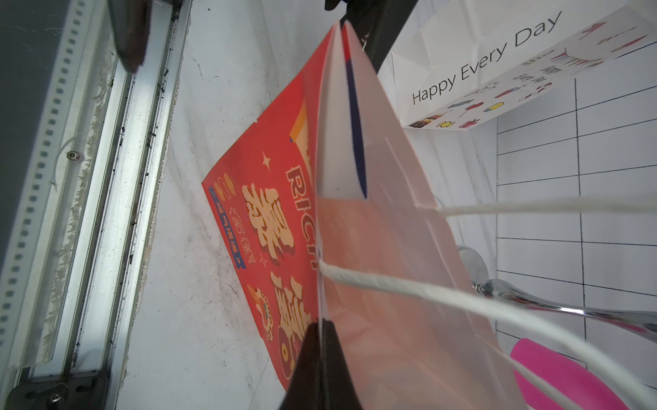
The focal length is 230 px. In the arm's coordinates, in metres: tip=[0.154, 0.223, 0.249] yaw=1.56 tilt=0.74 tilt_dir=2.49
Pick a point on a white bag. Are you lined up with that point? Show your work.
White bag: pixel (491, 53)
Going straight down, the gripper lands at: (281, 303)
Error right in the picture ≈ 0.288 m
Error up in the picture ≈ 0.263 m
Picture right, in the arm's axes = (cos(yaw), sin(yaw)) = (cos(1.56), sin(1.56)) = (0.011, 1.000)
Picture up, in the arm's axes = (-sin(yaw), cos(yaw)) = (-1.000, 0.011)
Move = error right × picture right + error up × picture up = 0.288 × (0.011, 1.000) + 0.263 × (-1.000, 0.011) = (-0.260, 0.291) m
New position = tip + move = (0.154, 0.223) + (-0.260, 0.291) = (-0.106, 0.514) m
Length of the move = √((-0.260)² + 0.291²) = 0.390 m
Lined up (within 0.02 m)? 0.390 ≥ 0.02, so no
